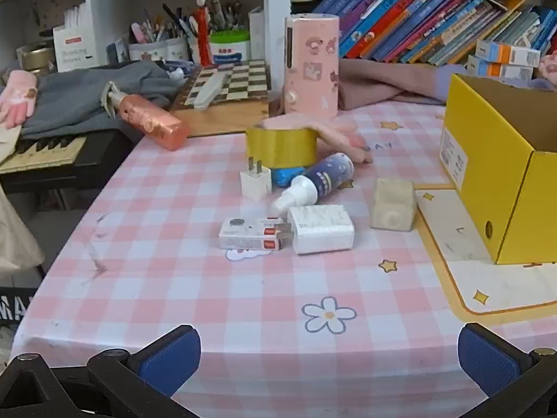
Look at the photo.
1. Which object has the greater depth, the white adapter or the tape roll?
the tape roll
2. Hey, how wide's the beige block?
4.2 cm
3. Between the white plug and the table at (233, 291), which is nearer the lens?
the table
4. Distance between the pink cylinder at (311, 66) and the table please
37.5 cm
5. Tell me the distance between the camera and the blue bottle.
40.1 cm
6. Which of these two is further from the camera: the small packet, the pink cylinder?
the pink cylinder
